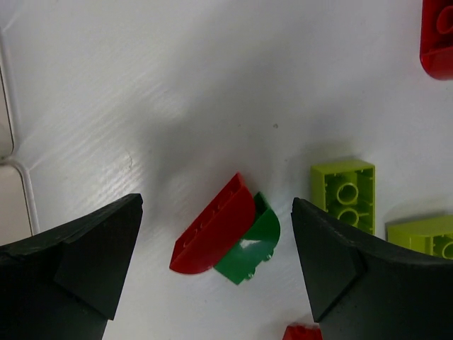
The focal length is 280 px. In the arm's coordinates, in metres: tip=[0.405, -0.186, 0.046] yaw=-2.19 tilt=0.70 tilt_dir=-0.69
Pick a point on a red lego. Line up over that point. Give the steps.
Red lego: pixel (227, 217)
Where the gripper would land: (214, 192)
Offset right in the picture ≈ 0.007 m
Offset up in the picture ≈ -0.008 m
Picture right, in the arm's axes = (cos(yaw), sin(yaw)) = (cos(-2.19), sin(-2.19)) = (-0.580, -0.814)
Picture up, in the arm's axes = (-sin(yaw), cos(yaw)) = (0.814, -0.580)
Move = offset right × picture right + offset up × picture up = 0.007 × (-0.580, -0.814) + (-0.008) × (0.814, -0.580) = (-0.011, -0.001) m
Target = tip + move = (0.405, -0.186) + (-0.011, -0.001) = (0.394, -0.187) m
Length of the move = √((-0.011)² + (-0.001)²) = 0.011 m
Lined up before moving (within 0.02 m)? 0.011 < 0.02, so yes
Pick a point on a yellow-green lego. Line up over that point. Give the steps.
Yellow-green lego: pixel (343, 184)
Where the gripper would land: (214, 192)
Offset right in the picture ≈ 0.074 m
Offset up in the picture ≈ 0.008 m
Picture right, in the arm's axes = (cos(yaw), sin(yaw)) = (cos(-2.19), sin(-2.19)) = (-0.580, -0.814)
Picture up, in the arm's axes = (-sin(yaw), cos(yaw)) = (0.814, -0.580)
Move = offset right × picture right + offset up × picture up = 0.074 × (-0.580, -0.814) + 0.008 × (0.814, -0.580) = (-0.036, -0.065) m
Target = tip + move = (0.405, -0.186) + (-0.036, -0.065) = (0.369, -0.251) m
Length of the move = √((-0.036)² + (-0.065)²) = 0.074 m
Lined up before moving (within 0.02 m)? 0.074 ≥ 0.02, so no
